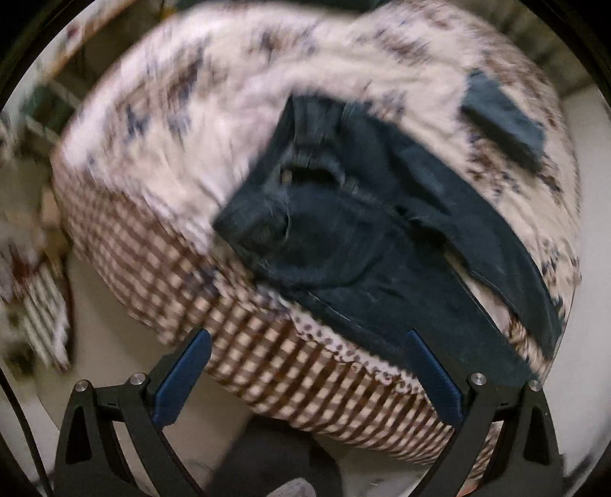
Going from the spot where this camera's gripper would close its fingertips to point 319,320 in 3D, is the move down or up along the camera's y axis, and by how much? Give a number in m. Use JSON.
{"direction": "down", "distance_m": 0.054}

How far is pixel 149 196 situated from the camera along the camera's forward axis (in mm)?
344

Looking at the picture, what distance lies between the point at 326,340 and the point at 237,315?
0.455 feet

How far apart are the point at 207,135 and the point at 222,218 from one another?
7.44 inches

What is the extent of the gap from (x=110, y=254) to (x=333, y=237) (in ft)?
1.339

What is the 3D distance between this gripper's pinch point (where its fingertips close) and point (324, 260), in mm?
207

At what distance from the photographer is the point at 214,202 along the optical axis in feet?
1.130

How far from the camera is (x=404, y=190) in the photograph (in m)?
0.336

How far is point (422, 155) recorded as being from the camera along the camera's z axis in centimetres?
34.4

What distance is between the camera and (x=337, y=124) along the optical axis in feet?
1.099

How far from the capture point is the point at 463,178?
35.2 centimetres

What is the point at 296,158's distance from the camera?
1.098 feet

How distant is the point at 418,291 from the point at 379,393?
18.2 cm

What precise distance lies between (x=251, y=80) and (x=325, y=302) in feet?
1.460

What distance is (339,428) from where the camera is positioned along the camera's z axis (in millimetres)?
324

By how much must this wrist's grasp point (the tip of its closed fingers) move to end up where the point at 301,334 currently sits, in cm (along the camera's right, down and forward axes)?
(-1.1, 7.6, 20.9)

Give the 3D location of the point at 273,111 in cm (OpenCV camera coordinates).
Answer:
(-6.4, -26.6, 35.5)

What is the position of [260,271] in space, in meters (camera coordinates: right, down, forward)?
(-0.069, 0.016, 0.329)

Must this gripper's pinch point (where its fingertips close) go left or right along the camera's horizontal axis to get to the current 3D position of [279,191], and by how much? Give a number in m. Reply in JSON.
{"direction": "left", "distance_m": 0.043}

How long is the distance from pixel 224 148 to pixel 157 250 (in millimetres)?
208

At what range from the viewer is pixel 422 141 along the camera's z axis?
36.4 cm

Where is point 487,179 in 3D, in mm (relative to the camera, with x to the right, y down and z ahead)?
(368, -167, 361)
